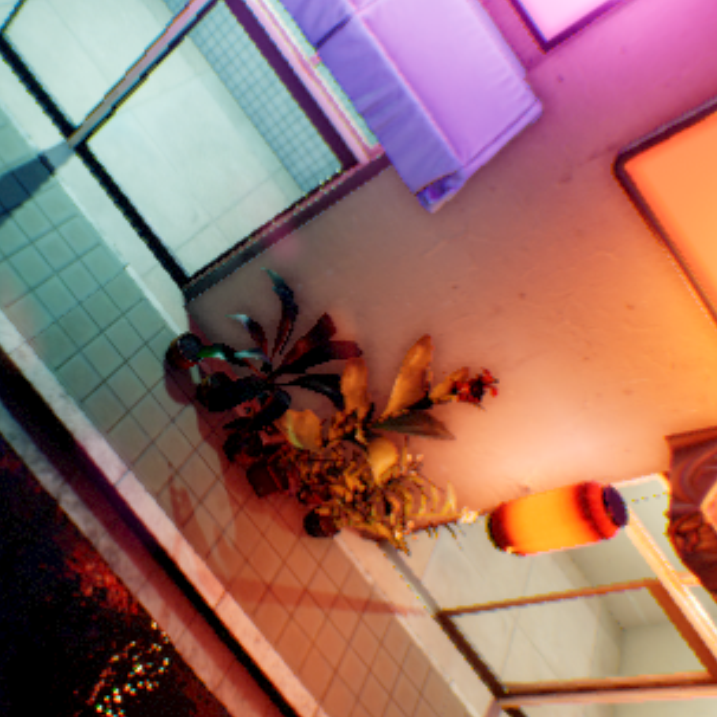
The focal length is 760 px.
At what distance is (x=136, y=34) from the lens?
8426 mm

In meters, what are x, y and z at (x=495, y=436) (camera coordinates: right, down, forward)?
(1.11, 0.66, 6.96)

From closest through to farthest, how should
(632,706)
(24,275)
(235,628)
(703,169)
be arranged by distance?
1. (703,169)
2. (24,275)
3. (235,628)
4. (632,706)

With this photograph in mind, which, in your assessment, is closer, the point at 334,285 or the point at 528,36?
the point at 528,36

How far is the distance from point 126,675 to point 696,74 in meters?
5.73

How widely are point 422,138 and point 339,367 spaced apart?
2784 millimetres

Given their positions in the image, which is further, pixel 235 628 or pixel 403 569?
pixel 403 569

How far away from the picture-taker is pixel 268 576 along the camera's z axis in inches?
277

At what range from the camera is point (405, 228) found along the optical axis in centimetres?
619

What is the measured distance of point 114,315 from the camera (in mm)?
6695

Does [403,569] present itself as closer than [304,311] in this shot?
No

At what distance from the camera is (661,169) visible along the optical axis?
5.21 meters

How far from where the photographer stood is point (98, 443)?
6.08 metres

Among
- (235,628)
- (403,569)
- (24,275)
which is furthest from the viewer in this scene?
(403,569)

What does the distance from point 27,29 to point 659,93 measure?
579cm

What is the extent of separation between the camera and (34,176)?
6.53 m

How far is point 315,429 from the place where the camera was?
6808mm

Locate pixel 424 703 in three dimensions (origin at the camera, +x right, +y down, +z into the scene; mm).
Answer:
(588, 3469, 8049)

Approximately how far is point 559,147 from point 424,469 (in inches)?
127

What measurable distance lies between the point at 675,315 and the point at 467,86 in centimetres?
222

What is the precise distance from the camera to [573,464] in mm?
6840

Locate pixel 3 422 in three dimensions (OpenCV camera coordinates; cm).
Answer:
(-285, 52, 567)

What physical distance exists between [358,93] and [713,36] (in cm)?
205
